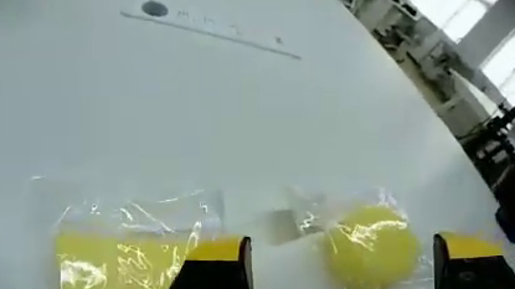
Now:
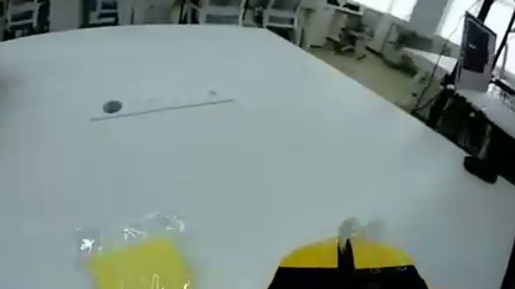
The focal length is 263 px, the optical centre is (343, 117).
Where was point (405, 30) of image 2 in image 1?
[450, 51]
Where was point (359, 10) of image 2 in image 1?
[415, 15]
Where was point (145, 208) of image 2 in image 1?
[158, 165]
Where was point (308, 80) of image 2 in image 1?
[373, 67]
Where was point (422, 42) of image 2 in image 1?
[465, 70]
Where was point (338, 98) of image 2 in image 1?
[399, 99]
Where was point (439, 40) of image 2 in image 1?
[480, 75]
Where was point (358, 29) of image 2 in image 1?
[407, 32]
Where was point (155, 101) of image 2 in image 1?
[209, 22]
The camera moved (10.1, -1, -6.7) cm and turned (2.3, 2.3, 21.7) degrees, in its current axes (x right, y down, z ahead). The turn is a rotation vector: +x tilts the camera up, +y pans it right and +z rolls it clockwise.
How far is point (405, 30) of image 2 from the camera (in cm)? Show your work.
Same point in image 1: (450, 51)
Lens distortion: too large to triangulate
Depth ≈ 470.5 cm
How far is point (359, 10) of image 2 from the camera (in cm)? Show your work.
Same point in image 1: (415, 15)
Lens distortion: too large to triangulate
Depth ≈ 467.8 cm
